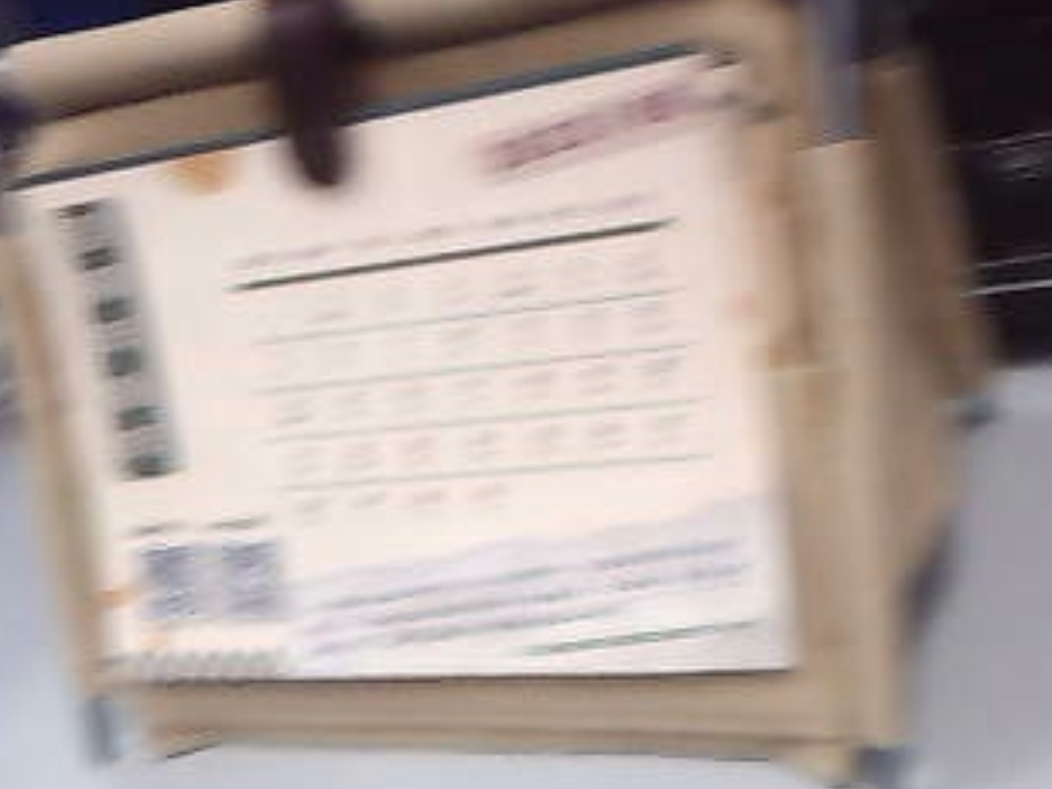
width of the calendar at <421, 418>: 113 mm
camera range to the calendar at <421, 418>: 311 mm
